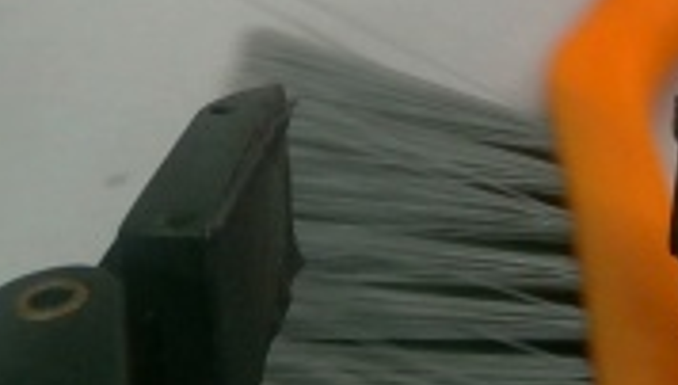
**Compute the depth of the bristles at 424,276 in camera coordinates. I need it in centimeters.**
13.6 centimeters

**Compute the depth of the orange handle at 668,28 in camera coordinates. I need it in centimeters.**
15.3 centimeters

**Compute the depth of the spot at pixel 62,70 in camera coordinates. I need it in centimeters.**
18.3 centimeters

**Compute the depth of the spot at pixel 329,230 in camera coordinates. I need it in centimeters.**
14.7 centimeters

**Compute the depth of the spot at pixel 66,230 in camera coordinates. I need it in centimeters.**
16.6 centimeters

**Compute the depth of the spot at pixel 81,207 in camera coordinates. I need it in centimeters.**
16.8 centimeters

